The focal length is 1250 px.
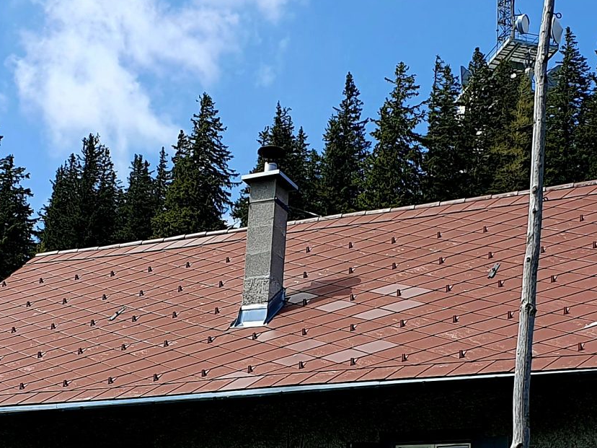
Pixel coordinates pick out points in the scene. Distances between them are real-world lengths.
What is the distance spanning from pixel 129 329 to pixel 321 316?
252 cm

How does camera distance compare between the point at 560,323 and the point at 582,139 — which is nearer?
the point at 560,323

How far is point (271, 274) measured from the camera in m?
14.5

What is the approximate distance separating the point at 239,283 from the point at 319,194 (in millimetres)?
41075

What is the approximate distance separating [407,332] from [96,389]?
3.26 m

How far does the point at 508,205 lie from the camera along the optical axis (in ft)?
51.4

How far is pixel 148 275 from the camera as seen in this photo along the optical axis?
54.9 ft

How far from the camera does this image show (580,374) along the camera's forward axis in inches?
414

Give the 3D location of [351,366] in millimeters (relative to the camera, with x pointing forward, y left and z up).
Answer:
(11881, -505, -1363)

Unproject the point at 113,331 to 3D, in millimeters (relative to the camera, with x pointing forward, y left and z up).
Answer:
(14801, 2195, -1278)

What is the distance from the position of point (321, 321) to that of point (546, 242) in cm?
270

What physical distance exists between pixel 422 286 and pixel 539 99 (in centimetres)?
498

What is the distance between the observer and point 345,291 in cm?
1438

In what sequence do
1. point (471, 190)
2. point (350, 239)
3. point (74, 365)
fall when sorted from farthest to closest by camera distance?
point (471, 190) → point (350, 239) → point (74, 365)

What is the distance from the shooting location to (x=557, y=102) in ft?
196

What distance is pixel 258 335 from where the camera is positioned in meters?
13.6

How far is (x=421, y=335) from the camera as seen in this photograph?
1233cm

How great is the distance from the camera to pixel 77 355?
14144 millimetres

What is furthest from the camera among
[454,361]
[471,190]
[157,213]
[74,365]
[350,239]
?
[157,213]

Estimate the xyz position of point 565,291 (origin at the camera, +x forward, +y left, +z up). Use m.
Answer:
(12.50, -2.66, -0.67)

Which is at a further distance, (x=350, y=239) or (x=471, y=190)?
(x=471, y=190)

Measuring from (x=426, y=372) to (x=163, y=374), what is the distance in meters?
3.03

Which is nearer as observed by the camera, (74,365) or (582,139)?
(74,365)
